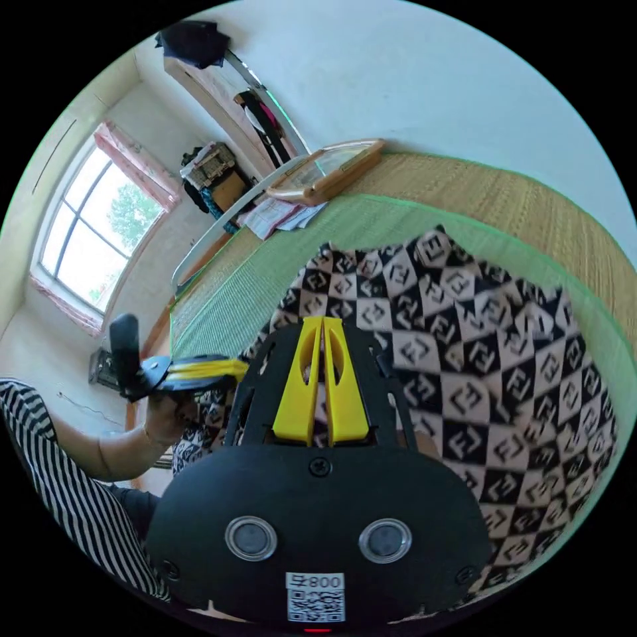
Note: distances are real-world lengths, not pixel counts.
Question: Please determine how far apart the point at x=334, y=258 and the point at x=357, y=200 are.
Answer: Approximately 11.0 inches.

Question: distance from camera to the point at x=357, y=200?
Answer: Approximately 18.8 inches.

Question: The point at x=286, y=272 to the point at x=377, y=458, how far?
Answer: Approximately 18.6 inches.

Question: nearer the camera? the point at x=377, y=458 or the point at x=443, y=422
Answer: The point at x=377, y=458.

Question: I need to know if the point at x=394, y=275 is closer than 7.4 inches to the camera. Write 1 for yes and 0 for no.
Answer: 0

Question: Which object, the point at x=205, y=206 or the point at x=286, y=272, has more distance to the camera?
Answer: The point at x=205, y=206.

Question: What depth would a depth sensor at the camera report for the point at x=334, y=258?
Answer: Approximately 13.9 inches.

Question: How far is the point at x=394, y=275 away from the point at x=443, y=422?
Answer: Approximately 8.8 inches.

